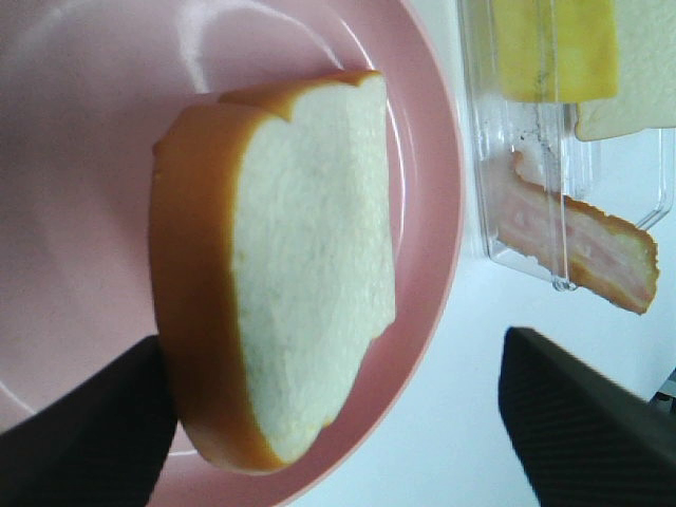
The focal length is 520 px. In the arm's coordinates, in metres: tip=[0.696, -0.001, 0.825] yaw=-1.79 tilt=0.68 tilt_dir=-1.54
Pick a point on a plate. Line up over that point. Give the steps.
Plate: at (99, 74)
Spot straight below the gripper: (179, 275)
Offset right in the image: about -0.023 m
Offset up in the image: about 0.068 m
Image right, in the arm's axes = (cos(yaw), sin(yaw)) = (cos(-1.79), sin(-1.79)) = (-0.217, -0.976)
Image up, in the arm's axes = (-sin(yaw), cos(yaw)) = (0.976, -0.217)
Move = offset right * image right + offset up * image up = -0.023 * (-0.217, -0.976) + 0.068 * (0.976, -0.217) = (0.071, 0.008) m
Target = tip + move = (0.696, -0.001) + (0.071, 0.008) = (0.767, 0.007) m
Length of the move = sqrt(0.071^2 + 0.008^2) = 0.071 m
Lined up before the move (within 0.02 m)? 0.071 >= 0.02, so no
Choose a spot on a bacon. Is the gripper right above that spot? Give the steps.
Bacon: at (611, 256)
Spot straight below the gripper: (179, 275)
Offset right in the image: about 0.174 m
Offset up in the image: about -0.002 m
Image right, in the arm's axes = (cos(yaw), sin(yaw)) = (cos(-1.79), sin(-1.79)) = (-0.217, -0.976)
Image up, in the arm's axes = (-sin(yaw), cos(yaw)) = (0.976, -0.217)
Move = offset right * image right + offset up * image up = 0.174 * (-0.217, -0.976) + (-0.002) * (0.976, -0.217) = (-0.040, -0.169) m
Target = tip + move = (0.696, -0.001) + (-0.040, -0.169) = (0.656, -0.170) m
Length of the move = sqrt((-0.040)^2 + (-0.169)^2) = 0.174 m
Lined up (within 0.02 m)? 0.174 >= 0.02, so no
